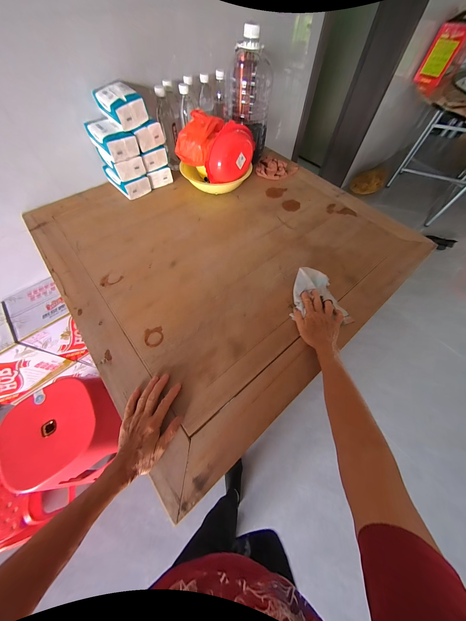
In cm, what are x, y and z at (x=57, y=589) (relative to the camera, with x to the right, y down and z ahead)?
(-68.5, 109.1, 76.8)

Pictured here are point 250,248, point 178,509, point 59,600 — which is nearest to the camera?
point 178,509

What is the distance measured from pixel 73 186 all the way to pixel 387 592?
3.838 ft

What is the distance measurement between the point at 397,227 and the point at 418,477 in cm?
136.4

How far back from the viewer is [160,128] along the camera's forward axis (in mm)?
614

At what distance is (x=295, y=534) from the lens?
0.88 metres

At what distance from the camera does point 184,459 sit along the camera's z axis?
0.35m

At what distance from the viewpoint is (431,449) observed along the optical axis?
107.7cm

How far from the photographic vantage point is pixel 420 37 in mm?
1391

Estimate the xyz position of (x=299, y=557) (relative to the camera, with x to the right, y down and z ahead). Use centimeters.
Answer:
(28.8, 106.0, 84.5)

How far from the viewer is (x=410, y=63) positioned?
1490mm

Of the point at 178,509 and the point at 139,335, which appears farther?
the point at 139,335

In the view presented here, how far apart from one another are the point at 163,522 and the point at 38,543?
3.236ft

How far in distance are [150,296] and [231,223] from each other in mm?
351

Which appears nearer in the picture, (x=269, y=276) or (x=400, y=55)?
(x=269, y=276)

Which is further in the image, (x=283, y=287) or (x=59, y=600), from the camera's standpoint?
(x=59, y=600)

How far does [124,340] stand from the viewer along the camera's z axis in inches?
17.66

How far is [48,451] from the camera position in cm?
63.4

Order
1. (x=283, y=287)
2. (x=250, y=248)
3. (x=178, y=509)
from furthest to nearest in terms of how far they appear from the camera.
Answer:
(x=250, y=248) → (x=283, y=287) → (x=178, y=509)

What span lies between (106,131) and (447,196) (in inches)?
102.95

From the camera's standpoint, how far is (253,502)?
954 mm

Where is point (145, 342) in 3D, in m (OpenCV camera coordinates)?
(-0.199, 0.072, 0.448)

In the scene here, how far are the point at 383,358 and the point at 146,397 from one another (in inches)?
59.73
